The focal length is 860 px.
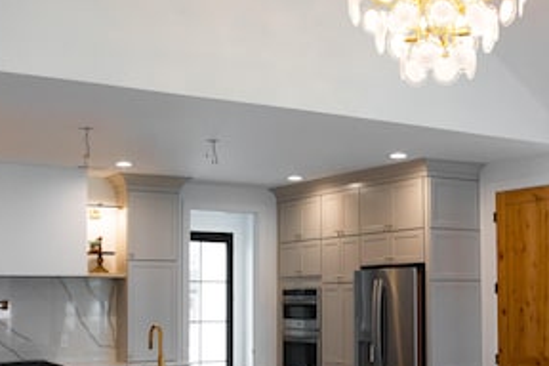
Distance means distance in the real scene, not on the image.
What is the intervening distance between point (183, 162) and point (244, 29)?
2.61 metres

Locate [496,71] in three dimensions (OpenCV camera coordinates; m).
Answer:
(1.57, -0.78, 6.08)

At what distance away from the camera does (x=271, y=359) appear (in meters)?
8.91

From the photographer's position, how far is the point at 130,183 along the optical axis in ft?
26.4

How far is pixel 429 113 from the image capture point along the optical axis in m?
5.72

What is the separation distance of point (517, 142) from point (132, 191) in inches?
142

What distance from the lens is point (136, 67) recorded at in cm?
465

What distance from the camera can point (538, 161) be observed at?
682 centimetres

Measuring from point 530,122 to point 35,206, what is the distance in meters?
4.20

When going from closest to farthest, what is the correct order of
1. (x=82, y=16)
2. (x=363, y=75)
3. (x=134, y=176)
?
(x=82, y=16), (x=363, y=75), (x=134, y=176)

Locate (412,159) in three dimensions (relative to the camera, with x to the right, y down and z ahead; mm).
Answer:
(1156, -196, 7159)

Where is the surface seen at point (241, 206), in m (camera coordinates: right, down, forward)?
(-0.34, 0.25, 8.92)

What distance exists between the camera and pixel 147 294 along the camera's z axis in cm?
797

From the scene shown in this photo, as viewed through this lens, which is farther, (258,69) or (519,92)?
(519,92)

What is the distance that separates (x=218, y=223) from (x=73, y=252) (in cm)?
190

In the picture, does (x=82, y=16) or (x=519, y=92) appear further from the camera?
(x=519, y=92)

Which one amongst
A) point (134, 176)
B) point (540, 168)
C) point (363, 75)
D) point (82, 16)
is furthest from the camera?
point (134, 176)

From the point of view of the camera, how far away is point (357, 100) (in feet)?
17.7

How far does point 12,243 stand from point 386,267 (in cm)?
322

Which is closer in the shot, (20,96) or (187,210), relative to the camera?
(20,96)

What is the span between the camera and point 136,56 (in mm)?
4656

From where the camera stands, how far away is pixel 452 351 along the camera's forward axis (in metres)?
6.98

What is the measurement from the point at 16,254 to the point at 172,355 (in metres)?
1.71
